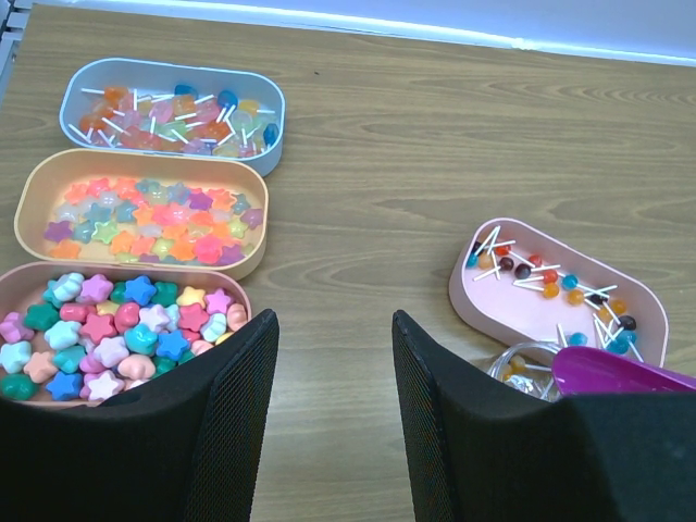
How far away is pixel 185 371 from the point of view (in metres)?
0.092

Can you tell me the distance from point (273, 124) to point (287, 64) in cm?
10.7

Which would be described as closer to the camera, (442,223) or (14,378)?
(14,378)

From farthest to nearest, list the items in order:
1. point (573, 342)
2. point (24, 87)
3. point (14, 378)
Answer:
point (24, 87)
point (573, 342)
point (14, 378)

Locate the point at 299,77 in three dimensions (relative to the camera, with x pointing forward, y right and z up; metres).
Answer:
(0.471, -0.057, 0.209)

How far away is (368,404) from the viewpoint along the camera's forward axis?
352 mm

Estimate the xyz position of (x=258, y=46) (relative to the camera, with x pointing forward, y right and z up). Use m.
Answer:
(0.480, -0.105, 0.249)

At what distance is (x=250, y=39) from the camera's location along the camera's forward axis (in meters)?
0.482

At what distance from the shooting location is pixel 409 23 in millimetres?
531

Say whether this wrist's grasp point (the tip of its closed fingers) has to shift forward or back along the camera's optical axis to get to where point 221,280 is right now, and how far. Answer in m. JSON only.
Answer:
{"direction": "forward", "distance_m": 0.185}

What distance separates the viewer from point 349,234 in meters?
0.408

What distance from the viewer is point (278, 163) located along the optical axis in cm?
42.5

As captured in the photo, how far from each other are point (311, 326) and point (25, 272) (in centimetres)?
22.1

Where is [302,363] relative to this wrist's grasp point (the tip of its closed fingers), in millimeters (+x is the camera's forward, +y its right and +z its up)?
(207, -34, -63)

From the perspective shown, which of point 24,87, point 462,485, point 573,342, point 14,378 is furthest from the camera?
point 24,87

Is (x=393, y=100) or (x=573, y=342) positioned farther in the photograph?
(x=393, y=100)

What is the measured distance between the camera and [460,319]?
39.2 centimetres

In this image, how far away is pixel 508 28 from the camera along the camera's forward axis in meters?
0.545

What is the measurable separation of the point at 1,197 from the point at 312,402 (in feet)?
1.074

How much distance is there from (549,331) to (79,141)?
45.6 centimetres

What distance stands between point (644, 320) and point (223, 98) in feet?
1.489

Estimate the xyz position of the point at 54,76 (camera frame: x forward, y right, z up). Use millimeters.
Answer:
(427, -300, 192)

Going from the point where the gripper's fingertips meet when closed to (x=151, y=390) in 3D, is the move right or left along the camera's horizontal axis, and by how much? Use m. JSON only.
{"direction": "left", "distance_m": 0.032}

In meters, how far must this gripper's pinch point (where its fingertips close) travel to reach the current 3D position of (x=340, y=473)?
0.230

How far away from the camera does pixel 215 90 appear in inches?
16.49

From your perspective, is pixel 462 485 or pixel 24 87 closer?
pixel 462 485

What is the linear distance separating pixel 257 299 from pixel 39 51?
1.158 feet
